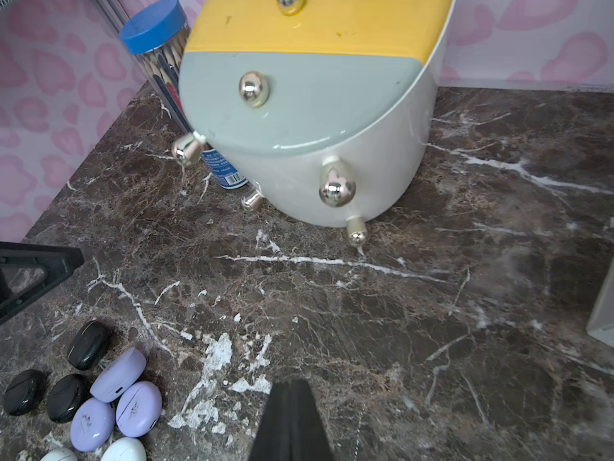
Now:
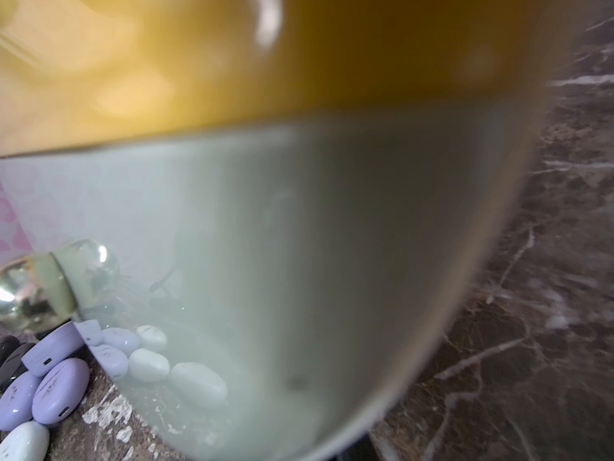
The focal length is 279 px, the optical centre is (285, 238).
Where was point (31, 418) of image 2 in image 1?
[121, 435]
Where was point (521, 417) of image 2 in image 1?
[468, 374]
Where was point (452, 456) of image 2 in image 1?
[441, 397]
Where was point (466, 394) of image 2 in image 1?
[442, 366]
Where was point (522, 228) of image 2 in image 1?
[463, 268]
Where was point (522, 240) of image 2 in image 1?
[464, 276]
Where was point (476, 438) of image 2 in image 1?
on the gripper
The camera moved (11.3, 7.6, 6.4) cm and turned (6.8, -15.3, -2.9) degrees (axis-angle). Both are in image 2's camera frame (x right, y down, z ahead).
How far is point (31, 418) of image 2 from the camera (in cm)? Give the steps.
Match in image 1: (121, 435)
Lens distortion: small, but non-square pixels can throw off triangulation
Estimated depth ~ 24.0 cm
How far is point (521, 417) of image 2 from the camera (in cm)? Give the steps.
Match in image 1: (468, 374)
Lens distortion: small, but non-square pixels can throw off triangulation
Estimated depth ~ 11.1 cm
